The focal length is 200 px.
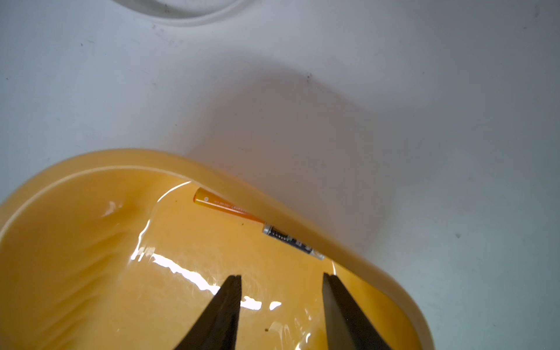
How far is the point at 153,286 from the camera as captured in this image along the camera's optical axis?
127mm

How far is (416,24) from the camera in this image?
11.9cm

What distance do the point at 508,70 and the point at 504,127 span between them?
0.03 meters

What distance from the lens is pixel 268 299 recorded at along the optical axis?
133 mm

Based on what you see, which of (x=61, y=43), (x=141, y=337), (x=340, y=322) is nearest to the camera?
(x=340, y=322)

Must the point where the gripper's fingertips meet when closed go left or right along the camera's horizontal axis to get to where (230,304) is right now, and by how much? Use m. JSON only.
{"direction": "left", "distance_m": 0.020}

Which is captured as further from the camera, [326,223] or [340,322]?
[326,223]

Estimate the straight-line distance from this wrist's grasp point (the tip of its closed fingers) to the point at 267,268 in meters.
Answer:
0.04

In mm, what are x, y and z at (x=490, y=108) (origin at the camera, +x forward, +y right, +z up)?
(130, 140, 40)

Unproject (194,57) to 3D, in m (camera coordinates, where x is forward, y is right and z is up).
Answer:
(0.112, -0.048, 0.062)

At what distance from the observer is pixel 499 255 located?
144 mm

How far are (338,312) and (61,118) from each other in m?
0.17

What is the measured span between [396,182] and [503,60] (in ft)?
0.33

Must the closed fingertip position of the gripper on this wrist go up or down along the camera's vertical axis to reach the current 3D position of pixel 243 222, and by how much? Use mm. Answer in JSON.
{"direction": "up", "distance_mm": 22}

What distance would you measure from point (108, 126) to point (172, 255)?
0.08 m

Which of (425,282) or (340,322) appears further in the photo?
(425,282)

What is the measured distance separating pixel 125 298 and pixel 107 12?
0.16 metres

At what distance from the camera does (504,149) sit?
0.13m

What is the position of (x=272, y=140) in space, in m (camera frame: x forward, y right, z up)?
(0.121, -0.004, 0.019)

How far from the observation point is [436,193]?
13.4 centimetres

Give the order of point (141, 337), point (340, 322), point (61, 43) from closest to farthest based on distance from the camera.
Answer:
point (340, 322)
point (61, 43)
point (141, 337)

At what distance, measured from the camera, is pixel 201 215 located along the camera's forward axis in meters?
0.12

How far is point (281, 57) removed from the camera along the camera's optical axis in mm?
115

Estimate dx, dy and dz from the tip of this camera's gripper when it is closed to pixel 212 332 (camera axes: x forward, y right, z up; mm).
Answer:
(-31, -23, 2)

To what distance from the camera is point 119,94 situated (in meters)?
0.11
